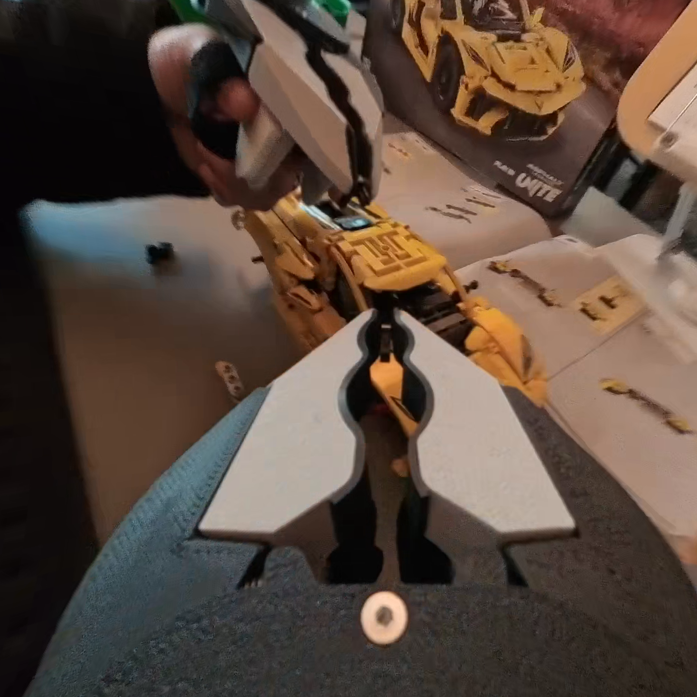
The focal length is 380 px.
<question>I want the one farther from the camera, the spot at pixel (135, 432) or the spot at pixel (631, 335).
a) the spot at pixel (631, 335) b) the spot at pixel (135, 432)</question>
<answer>a</answer>
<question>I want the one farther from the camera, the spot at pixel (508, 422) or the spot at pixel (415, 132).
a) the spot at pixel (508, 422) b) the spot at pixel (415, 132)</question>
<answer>b</answer>
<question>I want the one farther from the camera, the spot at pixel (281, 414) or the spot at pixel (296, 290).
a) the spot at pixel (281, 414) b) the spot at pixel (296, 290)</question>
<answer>b</answer>
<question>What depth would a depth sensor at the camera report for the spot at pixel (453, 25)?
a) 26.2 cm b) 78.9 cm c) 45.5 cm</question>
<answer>c</answer>
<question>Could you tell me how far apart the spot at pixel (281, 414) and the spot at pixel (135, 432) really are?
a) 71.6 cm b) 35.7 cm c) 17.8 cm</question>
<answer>c</answer>
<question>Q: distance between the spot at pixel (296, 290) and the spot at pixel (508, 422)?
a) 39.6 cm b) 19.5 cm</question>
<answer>b</answer>
